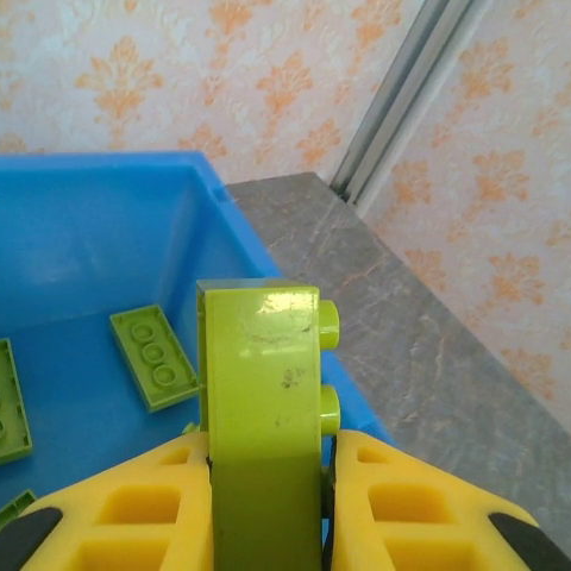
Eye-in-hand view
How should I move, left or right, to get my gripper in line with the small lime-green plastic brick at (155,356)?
left
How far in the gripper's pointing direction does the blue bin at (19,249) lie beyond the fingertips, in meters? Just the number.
0.140
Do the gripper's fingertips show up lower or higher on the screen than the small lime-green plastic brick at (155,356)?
Lower.
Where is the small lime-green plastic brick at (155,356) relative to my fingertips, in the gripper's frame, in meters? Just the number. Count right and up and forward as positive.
[-0.069, -0.085, 0.159]
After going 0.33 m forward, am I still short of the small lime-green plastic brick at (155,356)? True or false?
False.
